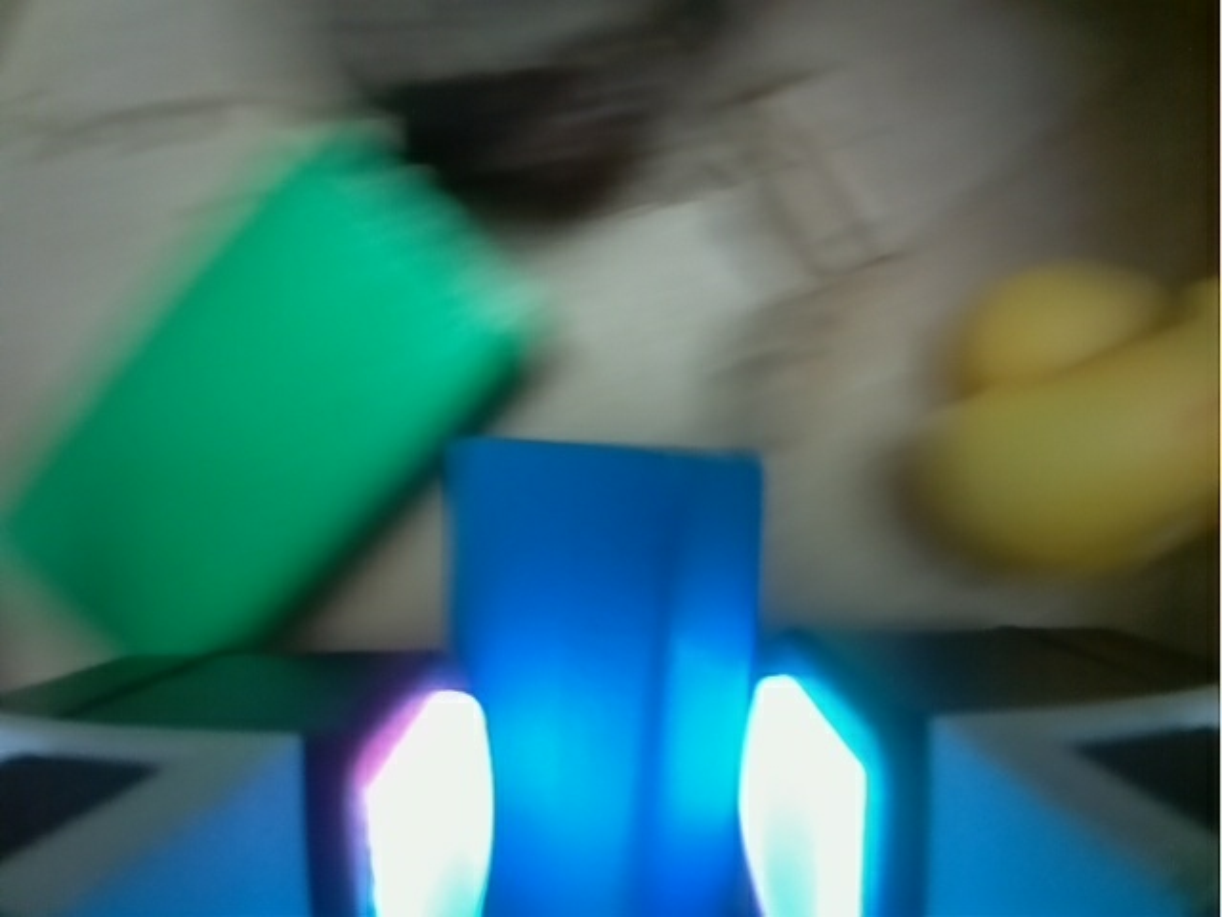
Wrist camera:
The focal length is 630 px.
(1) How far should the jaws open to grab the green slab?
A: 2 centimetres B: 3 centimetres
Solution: B: 3 centimetres
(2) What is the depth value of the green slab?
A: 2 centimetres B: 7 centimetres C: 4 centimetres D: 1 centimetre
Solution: B: 7 centimetres
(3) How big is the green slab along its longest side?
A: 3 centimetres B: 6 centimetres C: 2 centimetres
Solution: B: 6 centimetres
